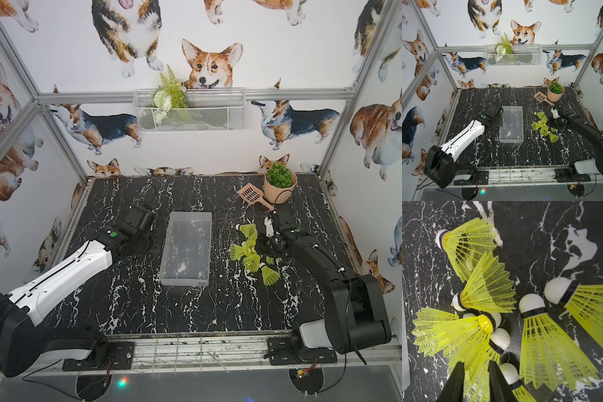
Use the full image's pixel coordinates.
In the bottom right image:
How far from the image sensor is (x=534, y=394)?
0.526ft

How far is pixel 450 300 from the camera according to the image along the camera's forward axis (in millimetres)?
168

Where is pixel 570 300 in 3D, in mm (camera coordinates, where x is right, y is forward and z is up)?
(61, 122, 1)

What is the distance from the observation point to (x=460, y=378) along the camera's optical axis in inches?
2.72

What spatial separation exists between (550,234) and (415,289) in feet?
0.718

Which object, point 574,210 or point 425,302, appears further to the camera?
point 425,302

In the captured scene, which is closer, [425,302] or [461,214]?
[461,214]

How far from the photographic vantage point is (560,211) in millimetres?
140

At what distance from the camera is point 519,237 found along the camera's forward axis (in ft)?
0.484

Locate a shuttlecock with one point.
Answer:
(468,340)

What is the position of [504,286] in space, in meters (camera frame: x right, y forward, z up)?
(0.001, 0.154, 0.018)

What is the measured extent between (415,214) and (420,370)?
26.8 centimetres

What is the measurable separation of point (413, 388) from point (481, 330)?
0.712 feet

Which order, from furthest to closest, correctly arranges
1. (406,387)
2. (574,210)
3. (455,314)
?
(406,387) → (455,314) → (574,210)

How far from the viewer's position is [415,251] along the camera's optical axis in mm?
170

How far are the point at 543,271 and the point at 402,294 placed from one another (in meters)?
0.239

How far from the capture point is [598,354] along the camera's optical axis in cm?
14.7

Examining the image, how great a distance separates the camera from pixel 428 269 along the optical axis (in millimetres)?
170
